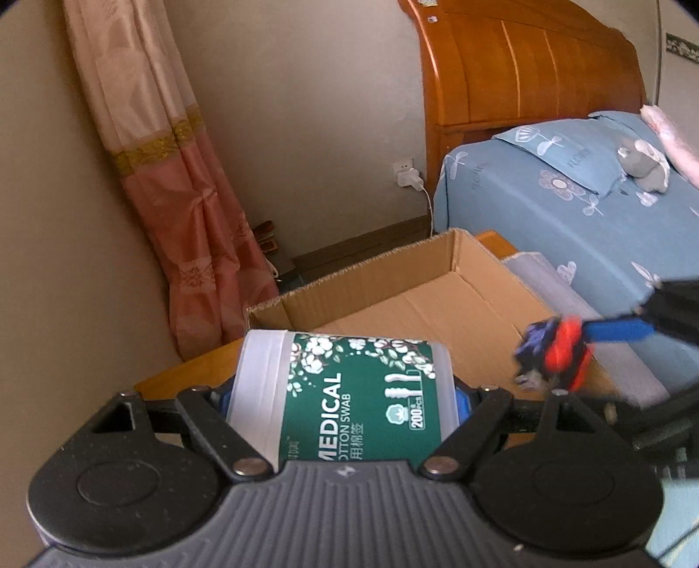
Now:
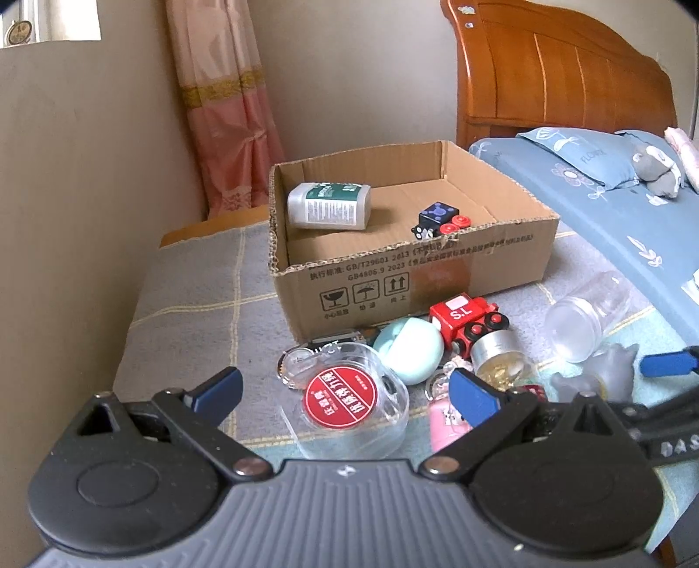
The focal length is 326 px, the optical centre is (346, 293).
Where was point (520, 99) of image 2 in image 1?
[493, 97]
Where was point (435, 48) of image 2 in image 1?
[393, 49]
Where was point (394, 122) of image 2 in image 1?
[355, 139]
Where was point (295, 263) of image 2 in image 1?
hidden
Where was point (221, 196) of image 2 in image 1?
[179, 270]
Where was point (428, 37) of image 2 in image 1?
[384, 37]
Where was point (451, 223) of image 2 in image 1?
hidden
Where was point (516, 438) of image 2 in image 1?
on the gripper
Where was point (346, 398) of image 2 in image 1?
out of view
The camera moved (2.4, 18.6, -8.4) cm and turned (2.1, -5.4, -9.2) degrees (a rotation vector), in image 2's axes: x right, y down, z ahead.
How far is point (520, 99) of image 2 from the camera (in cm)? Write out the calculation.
Same point in image 1: (493, 97)
Lens distortion: too large to triangulate
Estimated depth: about 93.3 cm
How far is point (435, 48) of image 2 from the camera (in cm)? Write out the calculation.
Same point in image 1: (393, 49)
Lens distortion: too large to triangulate
Estimated depth: about 94.0 cm
